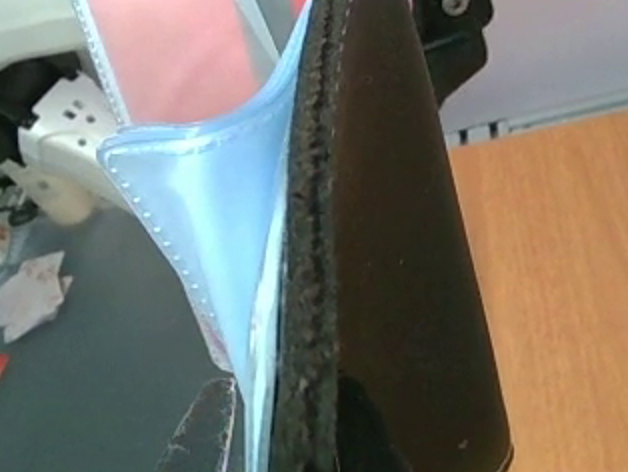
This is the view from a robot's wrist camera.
<question>From where this photo was taken, how far away is point 467,127? Measure in centimetres. Don't use digits.</question>
<answer>Eighty-two centimetres</answer>
<question>Camera-wise, point 59,239 or point 569,323, which is closer?</question>
<answer>Point 569,323</answer>
<question>Could you estimate how far point 199,367 is from the camera? Measure in centimetres. Don't use digits.</question>
<answer>Sixty-eight centimetres</answer>
